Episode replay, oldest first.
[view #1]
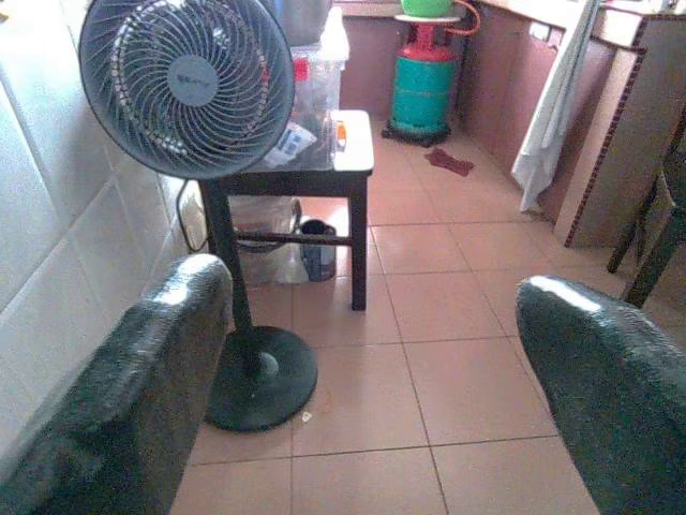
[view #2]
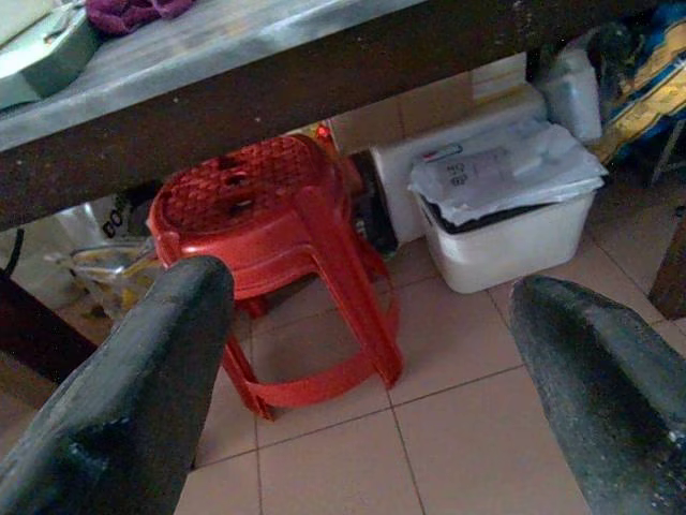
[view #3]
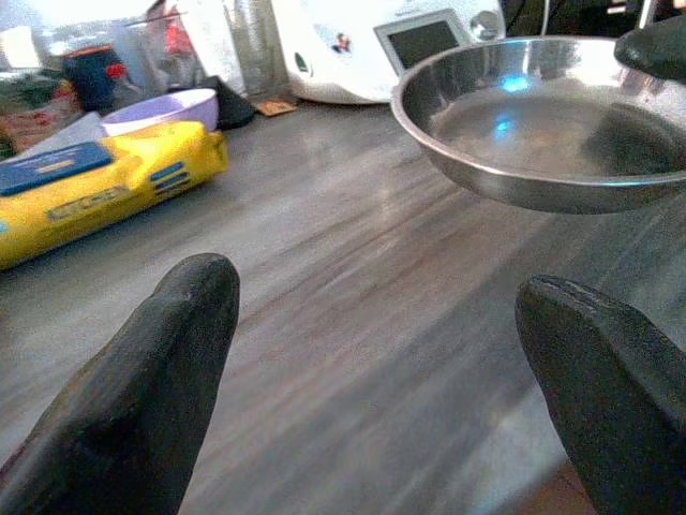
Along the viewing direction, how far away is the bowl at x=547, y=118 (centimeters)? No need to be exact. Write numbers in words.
Twenty-five centimetres
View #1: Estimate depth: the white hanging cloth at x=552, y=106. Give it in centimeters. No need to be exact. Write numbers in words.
One hundred thirty-four centimetres
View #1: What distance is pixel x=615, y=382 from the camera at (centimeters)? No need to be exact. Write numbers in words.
Seven centimetres
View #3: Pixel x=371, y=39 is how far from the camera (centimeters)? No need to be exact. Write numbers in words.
Forty-nine centimetres
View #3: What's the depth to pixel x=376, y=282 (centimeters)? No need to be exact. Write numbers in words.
Twenty-four centimetres
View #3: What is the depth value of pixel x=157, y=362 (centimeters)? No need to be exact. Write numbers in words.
Six centimetres
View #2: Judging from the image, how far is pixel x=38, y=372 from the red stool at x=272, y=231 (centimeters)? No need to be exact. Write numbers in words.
Thirty-seven centimetres
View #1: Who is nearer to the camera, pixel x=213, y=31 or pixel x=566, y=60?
Pixel x=213, y=31
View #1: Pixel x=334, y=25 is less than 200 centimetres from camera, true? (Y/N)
Y
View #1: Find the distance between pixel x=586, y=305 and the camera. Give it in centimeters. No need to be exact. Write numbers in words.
Eight centimetres
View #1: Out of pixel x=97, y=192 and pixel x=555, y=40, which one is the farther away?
Pixel x=555, y=40
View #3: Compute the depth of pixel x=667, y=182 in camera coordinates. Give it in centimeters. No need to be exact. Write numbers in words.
Fifteen centimetres
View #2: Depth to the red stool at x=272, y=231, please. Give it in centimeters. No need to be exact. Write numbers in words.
Sixty centimetres
